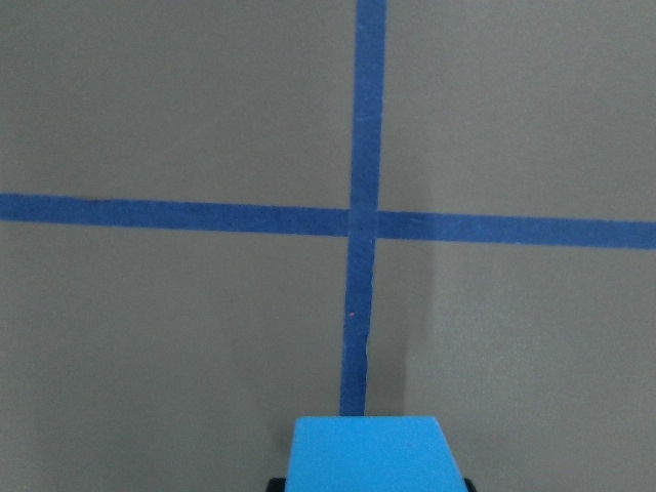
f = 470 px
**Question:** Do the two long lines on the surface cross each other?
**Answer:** Yes, the two lines cross each other.

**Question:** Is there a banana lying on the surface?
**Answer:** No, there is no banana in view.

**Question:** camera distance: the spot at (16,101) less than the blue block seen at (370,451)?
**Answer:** No.

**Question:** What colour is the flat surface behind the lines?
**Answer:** The surface is grey.

